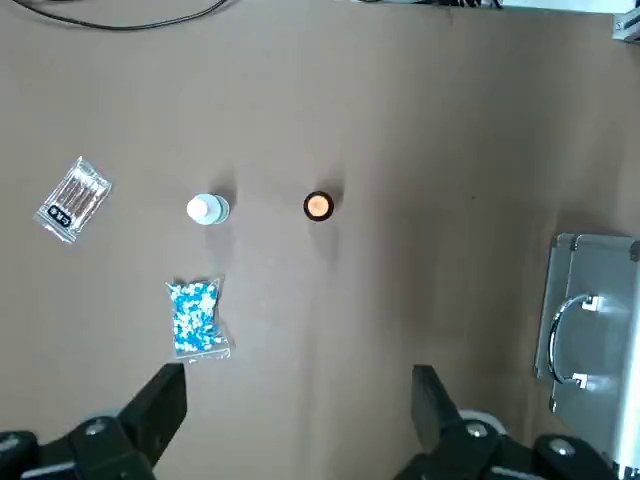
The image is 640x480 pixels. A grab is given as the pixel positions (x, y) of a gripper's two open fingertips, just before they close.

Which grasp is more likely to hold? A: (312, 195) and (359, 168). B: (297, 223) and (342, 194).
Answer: B

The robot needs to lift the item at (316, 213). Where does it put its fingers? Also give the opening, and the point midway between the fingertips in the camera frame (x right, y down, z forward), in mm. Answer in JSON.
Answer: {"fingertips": [[300, 218], [336, 194]], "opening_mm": 63, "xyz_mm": [-5, -57, 572]}

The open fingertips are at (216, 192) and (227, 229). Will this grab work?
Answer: No

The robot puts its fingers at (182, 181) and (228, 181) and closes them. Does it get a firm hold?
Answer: No

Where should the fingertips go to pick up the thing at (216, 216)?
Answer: [[201, 228], [205, 189]]

